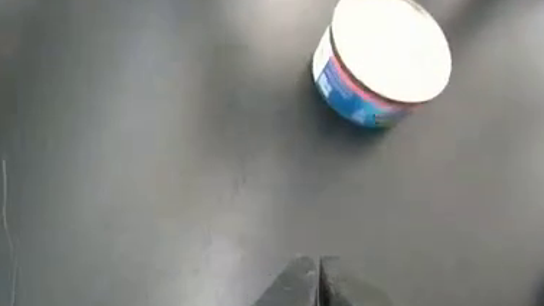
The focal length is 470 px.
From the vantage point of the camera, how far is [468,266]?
0.299 meters

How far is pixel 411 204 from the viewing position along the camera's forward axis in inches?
12.07

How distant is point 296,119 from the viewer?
308 millimetres

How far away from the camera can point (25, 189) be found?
23.9 centimetres

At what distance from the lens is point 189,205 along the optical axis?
26.1 cm

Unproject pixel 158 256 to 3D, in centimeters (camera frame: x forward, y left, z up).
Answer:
(24.4, 6.0, -5.5)

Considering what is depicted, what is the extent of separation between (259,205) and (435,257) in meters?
0.120

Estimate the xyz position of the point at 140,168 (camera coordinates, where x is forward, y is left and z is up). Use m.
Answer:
(0.262, 0.073, -0.009)

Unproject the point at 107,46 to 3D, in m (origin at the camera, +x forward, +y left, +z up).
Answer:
(0.289, 0.099, 0.064)

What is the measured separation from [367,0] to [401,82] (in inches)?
2.47

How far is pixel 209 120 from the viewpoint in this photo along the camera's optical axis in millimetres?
288

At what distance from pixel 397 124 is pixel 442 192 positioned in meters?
0.056

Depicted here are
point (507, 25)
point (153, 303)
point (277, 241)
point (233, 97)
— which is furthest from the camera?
point (507, 25)

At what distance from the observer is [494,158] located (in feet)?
1.139

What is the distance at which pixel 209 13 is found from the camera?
0.323m

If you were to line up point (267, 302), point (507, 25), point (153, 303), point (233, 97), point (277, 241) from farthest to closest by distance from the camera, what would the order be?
point (507, 25) > point (233, 97) > point (277, 241) > point (153, 303) > point (267, 302)

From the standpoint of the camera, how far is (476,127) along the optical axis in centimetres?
35.4

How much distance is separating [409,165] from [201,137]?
14.2cm

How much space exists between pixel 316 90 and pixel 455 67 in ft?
0.421

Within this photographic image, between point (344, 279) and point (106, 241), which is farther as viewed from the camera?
point (106, 241)

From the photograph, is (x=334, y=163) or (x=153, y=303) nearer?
(x=153, y=303)

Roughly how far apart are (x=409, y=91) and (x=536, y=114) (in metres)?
0.158

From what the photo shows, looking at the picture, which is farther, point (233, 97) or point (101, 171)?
point (233, 97)
